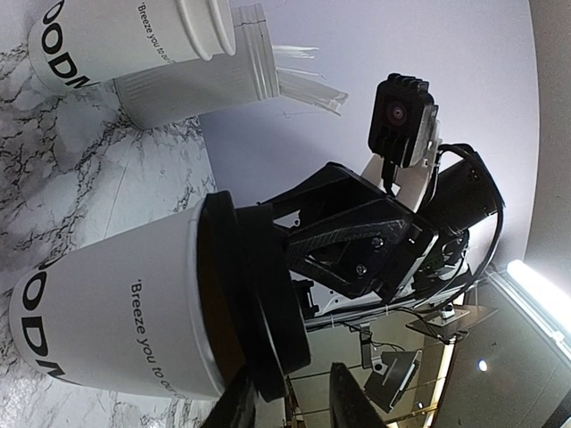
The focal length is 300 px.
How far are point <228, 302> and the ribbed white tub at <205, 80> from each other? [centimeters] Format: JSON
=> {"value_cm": 23.6}
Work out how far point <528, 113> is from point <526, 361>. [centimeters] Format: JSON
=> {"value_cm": 247.1}
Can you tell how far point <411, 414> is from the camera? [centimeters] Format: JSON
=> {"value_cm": 360.8}
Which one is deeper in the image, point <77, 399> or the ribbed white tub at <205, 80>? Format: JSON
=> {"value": "ribbed white tub at <205, 80>"}
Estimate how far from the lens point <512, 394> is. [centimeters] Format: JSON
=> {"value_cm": 204.1}
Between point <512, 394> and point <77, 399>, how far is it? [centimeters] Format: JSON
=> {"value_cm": 338.1}
